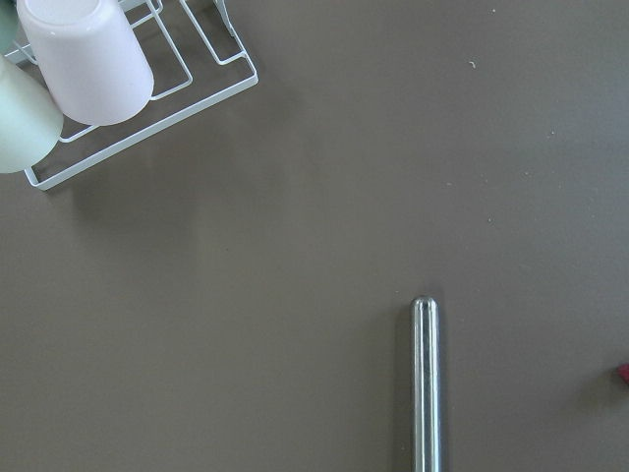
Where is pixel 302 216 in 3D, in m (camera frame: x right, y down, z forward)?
(-0.012, -0.020, 0.420)

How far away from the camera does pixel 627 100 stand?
0.443m

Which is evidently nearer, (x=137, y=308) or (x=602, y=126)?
(x=137, y=308)

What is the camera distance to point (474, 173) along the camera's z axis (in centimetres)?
42.9

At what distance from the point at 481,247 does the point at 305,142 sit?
18.9 cm

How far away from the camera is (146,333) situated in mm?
402

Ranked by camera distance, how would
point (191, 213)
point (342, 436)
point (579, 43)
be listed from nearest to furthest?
point (342, 436), point (191, 213), point (579, 43)

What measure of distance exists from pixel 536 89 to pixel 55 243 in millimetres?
473

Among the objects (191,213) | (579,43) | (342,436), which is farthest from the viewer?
(579,43)

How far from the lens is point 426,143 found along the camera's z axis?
432mm

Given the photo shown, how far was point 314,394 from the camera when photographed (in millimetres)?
396

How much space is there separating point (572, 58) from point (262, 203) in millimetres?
335

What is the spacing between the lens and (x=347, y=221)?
42.0 centimetres

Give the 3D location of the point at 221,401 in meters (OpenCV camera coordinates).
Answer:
(-0.080, 0.140, 0.394)

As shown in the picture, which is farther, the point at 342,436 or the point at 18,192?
the point at 18,192

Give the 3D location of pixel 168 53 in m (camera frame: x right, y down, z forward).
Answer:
(-0.141, -0.178, 0.440)

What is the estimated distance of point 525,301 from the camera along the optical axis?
0.412 meters

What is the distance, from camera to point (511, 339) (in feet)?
1.333

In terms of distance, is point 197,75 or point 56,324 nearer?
point 56,324

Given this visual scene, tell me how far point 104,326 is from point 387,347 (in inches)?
9.83

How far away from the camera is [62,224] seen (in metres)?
0.415

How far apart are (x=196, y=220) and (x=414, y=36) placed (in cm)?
27.6

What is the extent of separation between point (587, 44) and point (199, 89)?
38.4 cm
